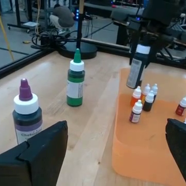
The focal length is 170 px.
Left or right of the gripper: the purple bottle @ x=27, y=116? Left
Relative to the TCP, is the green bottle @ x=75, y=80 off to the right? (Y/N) N
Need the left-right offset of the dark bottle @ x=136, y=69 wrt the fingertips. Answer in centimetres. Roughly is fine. Right by 7 cm
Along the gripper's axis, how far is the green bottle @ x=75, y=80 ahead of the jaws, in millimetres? 224 mm
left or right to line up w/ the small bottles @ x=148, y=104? Right
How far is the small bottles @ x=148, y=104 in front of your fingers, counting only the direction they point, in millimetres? 241 mm
